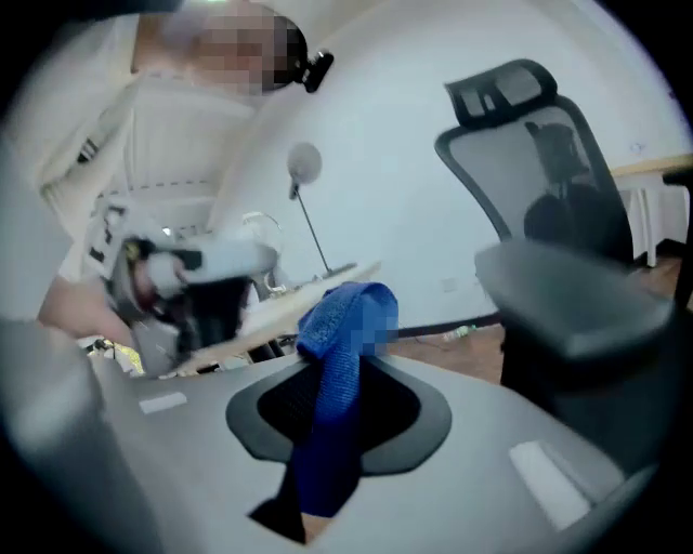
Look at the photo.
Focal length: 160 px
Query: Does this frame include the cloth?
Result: yes
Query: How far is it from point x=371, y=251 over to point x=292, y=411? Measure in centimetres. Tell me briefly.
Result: ~109.3 centimeters
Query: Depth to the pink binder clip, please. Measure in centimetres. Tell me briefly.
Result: This photo doesn't show any pink binder clip.
